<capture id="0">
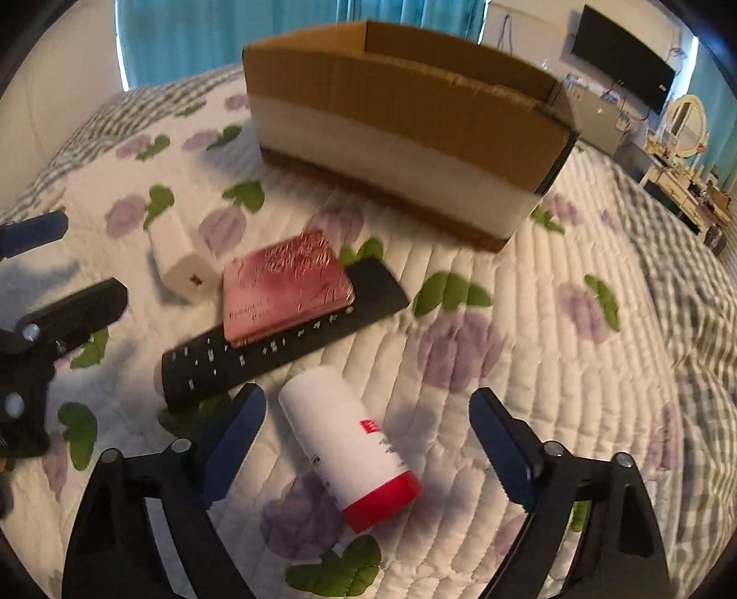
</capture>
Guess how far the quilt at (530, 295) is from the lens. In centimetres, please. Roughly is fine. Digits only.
16
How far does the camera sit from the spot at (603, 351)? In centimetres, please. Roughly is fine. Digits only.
13
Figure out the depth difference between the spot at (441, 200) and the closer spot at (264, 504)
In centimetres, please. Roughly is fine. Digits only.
5
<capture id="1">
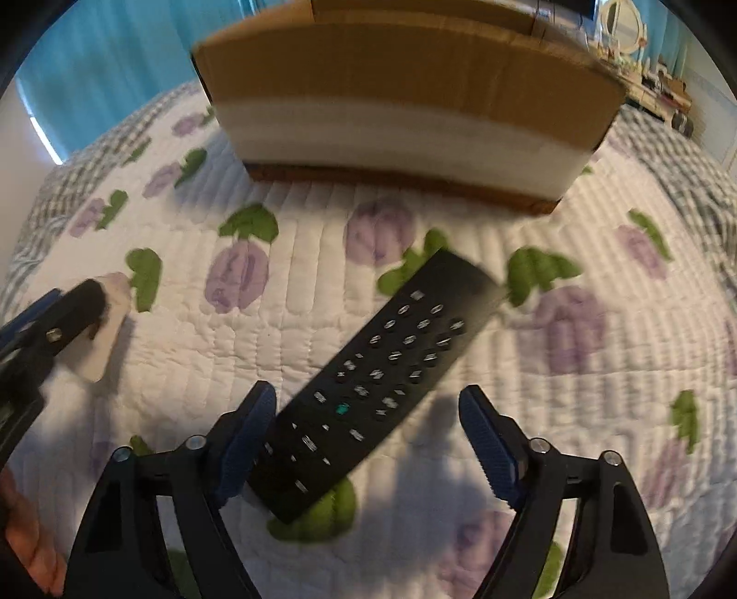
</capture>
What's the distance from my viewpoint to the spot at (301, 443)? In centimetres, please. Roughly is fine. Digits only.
11
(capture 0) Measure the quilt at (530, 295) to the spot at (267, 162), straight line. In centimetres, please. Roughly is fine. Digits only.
23
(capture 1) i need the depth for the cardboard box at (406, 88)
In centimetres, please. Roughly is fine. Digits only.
10
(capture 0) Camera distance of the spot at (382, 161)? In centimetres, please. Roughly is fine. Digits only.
16
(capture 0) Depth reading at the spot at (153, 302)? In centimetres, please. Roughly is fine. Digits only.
16
